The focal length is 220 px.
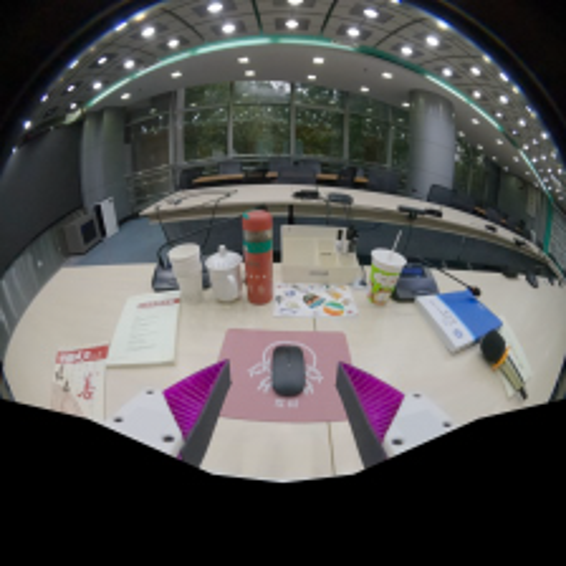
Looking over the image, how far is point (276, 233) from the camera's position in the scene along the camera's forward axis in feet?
7.440

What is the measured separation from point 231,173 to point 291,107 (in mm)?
2224

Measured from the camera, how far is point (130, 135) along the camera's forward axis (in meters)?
3.328

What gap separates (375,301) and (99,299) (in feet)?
2.810

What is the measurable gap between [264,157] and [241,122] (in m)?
1.058

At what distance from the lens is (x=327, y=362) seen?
0.406m

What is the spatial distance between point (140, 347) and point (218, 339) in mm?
185

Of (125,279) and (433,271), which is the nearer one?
(125,279)

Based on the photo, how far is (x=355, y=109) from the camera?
3955 mm

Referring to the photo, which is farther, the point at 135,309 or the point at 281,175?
the point at 281,175

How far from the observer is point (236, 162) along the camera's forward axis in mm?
3766

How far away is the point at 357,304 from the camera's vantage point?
1.842ft

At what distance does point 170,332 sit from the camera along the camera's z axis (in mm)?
445

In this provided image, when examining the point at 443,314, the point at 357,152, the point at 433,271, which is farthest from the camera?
the point at 357,152

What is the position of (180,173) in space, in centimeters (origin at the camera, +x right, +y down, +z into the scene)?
(-208.1, -221.4, 373.6)

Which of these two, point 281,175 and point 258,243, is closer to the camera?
point 258,243

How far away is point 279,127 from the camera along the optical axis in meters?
4.138

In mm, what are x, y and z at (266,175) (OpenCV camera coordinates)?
(-221, -1405, 2676)

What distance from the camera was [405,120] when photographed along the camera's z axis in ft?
12.956

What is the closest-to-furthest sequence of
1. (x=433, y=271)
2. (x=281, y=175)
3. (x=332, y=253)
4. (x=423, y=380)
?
(x=423, y=380), (x=332, y=253), (x=433, y=271), (x=281, y=175)

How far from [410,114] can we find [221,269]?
4.878 meters

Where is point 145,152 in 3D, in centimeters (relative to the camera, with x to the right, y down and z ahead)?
(-327.9, -307.4, 376.2)

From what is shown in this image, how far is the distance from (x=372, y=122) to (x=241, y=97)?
327.0 centimetres
